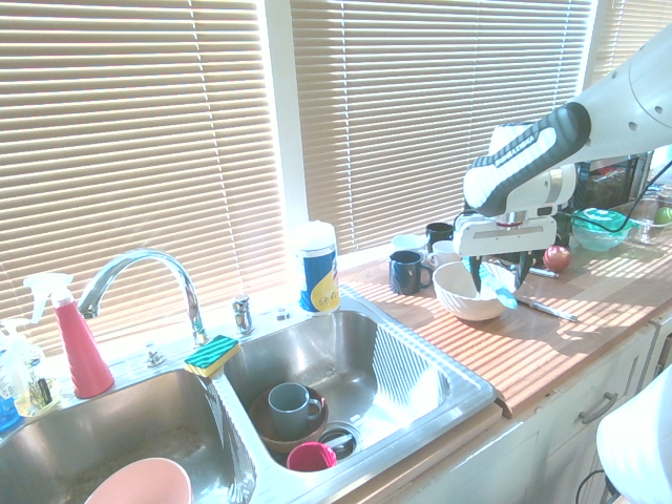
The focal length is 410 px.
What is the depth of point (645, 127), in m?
0.435
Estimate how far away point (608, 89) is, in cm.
45.4
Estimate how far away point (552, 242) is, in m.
0.815
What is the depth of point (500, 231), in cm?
80.5
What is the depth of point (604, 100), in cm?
45.7
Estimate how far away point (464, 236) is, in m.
0.804
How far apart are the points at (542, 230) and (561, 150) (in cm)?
34.8
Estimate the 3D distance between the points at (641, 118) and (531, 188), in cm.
20.8
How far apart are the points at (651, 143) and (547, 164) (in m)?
0.105
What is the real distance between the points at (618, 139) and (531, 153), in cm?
9.9
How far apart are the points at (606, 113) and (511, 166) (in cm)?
13.4
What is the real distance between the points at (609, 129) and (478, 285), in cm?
45.6
